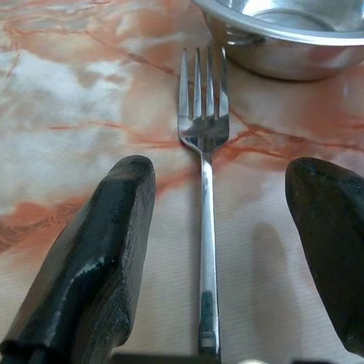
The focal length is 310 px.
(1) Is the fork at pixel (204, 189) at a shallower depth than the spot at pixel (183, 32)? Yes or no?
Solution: yes
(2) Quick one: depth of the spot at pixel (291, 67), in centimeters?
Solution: Approximately 14.0 cm.
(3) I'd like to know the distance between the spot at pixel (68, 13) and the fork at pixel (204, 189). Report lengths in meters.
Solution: approx 0.176 m
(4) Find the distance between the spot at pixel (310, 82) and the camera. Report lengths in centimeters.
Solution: It's about 16.2 cm away.
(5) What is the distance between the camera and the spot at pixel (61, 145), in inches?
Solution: Estimated at 5.7 in.
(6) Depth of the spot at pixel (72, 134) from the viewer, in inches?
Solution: It's about 5.8 in away.
